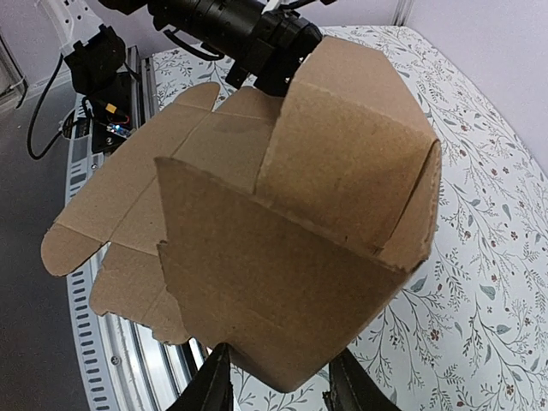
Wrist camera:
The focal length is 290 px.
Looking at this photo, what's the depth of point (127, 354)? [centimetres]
26.4 centimetres
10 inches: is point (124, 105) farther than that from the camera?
yep
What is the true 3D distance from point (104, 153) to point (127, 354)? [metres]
0.293 metres
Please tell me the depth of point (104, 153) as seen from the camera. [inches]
15.5 inches
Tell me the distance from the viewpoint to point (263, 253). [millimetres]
64 millimetres
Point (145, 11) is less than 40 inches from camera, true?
yep
